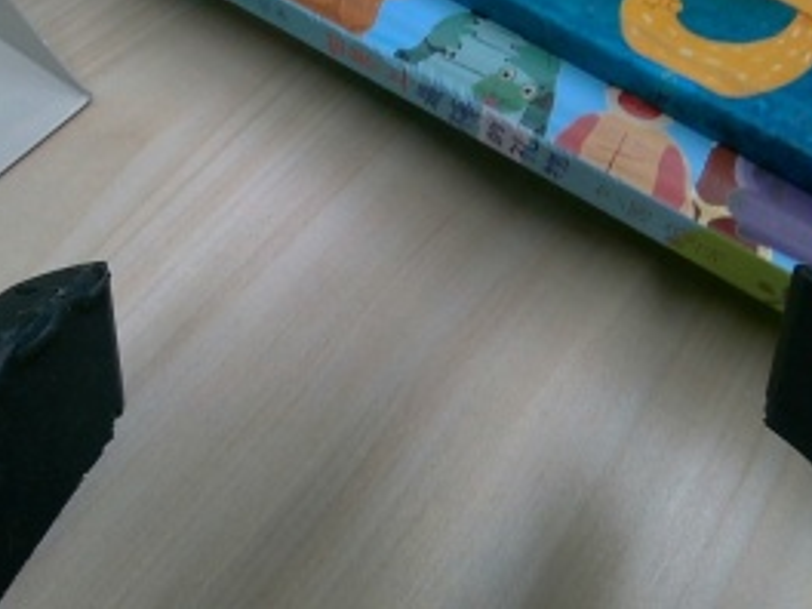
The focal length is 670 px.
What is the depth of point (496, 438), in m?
0.133
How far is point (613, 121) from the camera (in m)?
0.129
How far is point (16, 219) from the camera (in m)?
0.157
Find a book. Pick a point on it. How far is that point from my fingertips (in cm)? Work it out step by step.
Where the fingertips would meet: at (441, 284), depth ≈ 11.4 cm
Book: at (622, 155), depth ≈ 12.5 cm
Forward = object depth - fingertip depth = 12.5 - 11.4 = 1.1 cm
Right of the fingertips ≈ 3.5 cm
Down from the fingertips ≈ -2.3 cm
Distance = √(forward² + right² + down²) = √(1.1² + 3.5² + (-2.3)²) = 4.3 cm
